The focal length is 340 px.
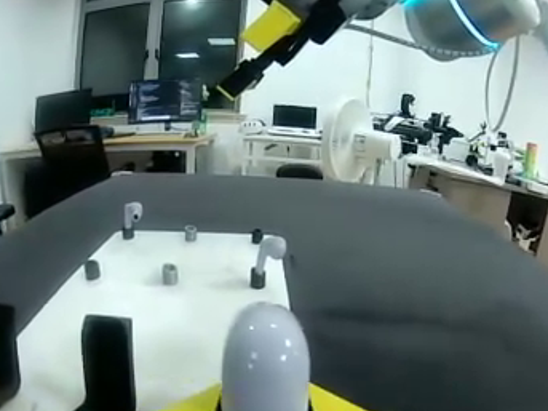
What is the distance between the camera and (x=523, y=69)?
240.1 cm

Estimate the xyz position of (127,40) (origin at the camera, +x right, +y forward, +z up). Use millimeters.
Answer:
(-1335, 2685, 1603)

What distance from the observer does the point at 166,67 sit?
9.085 feet

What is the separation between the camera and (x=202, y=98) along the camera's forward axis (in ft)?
7.70

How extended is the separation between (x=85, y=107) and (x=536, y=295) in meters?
2.89

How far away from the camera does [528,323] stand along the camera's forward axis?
19.7 centimetres

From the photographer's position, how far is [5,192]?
2086mm

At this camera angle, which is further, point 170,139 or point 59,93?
point 59,93

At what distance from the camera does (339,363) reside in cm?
15.8

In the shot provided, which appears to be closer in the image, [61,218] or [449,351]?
[449,351]

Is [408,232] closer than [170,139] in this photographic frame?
Yes

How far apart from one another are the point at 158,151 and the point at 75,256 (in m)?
2.03

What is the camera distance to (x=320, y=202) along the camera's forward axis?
49.8 centimetres

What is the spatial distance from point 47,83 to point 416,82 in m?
3.23

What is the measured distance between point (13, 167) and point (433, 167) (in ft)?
9.73

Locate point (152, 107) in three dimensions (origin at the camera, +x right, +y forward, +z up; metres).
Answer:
(-0.895, 2.351, 0.759)

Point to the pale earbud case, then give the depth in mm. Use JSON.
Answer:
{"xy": [264, 359], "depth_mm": 75}

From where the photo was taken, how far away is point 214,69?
2770mm
